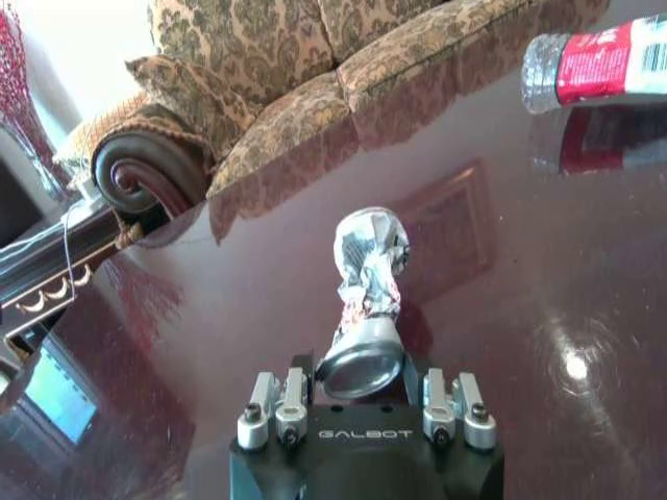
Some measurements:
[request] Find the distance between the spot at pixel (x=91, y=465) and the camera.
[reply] 29.1 cm from the camera.
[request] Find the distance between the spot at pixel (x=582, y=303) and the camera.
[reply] 19.4 cm from the camera.
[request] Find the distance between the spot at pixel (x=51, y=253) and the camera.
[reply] 127.0 cm from the camera.
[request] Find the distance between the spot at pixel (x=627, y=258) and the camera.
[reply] 20.1 cm from the camera.
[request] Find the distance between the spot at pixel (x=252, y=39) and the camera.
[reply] 149.2 cm from the camera.
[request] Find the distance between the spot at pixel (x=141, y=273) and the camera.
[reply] 59.6 cm from the camera.
